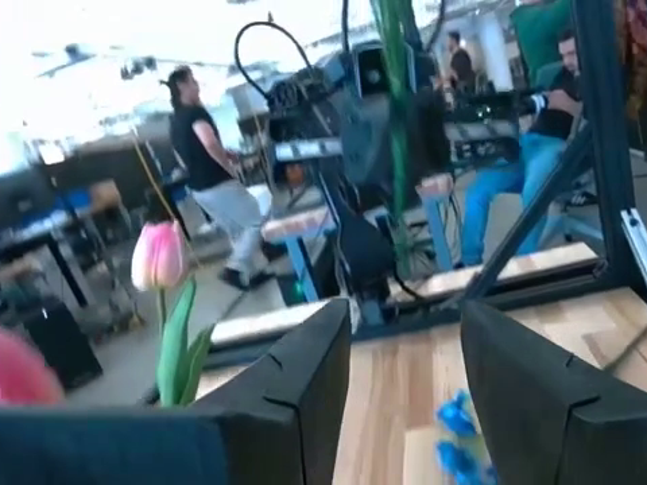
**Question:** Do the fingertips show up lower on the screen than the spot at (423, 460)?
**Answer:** no

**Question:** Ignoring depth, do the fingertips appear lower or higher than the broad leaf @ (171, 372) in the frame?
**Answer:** higher

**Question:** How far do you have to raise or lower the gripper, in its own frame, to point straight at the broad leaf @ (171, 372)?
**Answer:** 107 millimetres down

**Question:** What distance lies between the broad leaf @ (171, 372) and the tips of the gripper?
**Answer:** 212 millimetres

